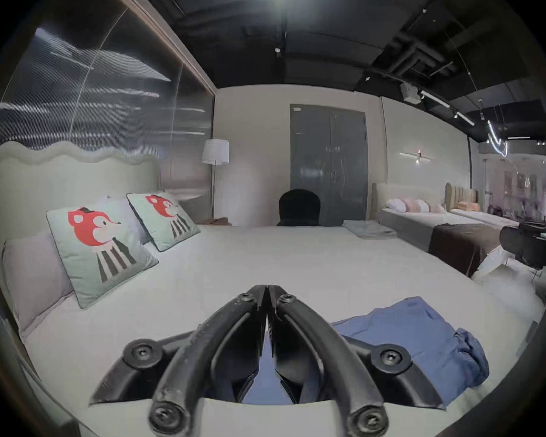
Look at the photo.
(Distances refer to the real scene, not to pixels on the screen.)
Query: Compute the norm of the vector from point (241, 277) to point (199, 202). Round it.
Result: 202 cm
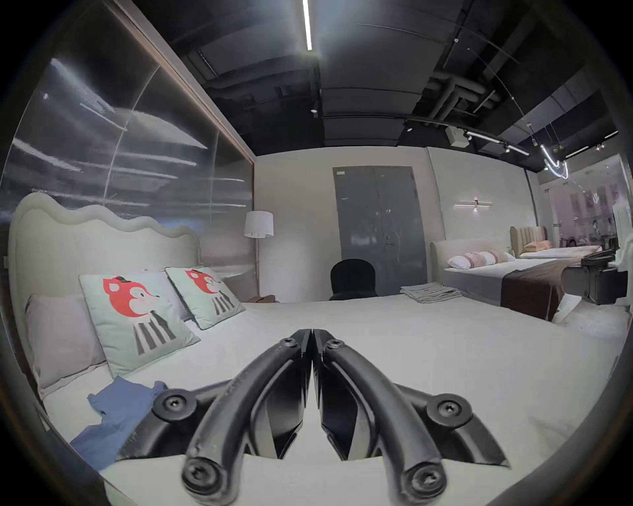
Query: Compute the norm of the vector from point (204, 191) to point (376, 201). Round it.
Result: 244 cm
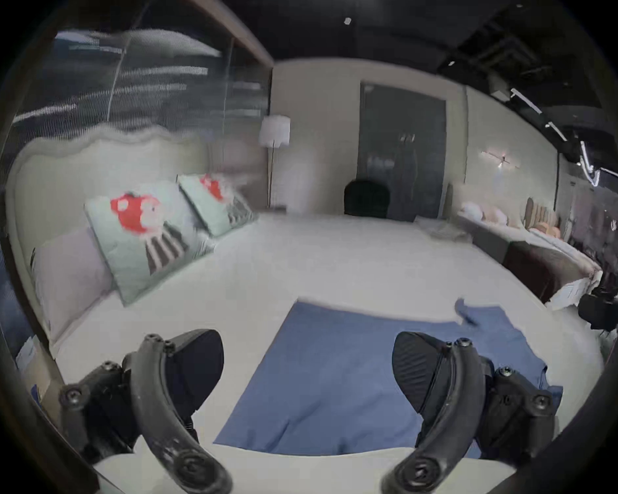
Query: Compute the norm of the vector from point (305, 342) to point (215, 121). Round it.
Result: 186 cm
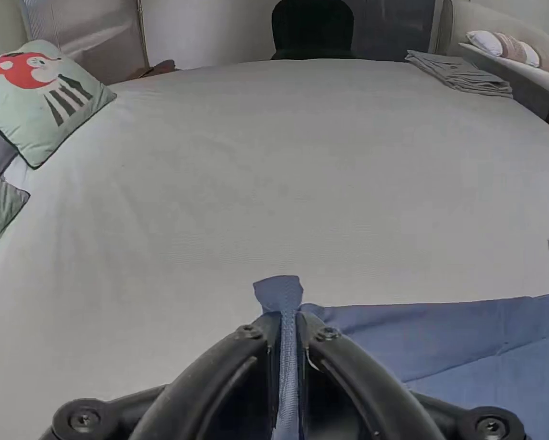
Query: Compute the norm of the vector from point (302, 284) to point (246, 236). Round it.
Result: 9 cm
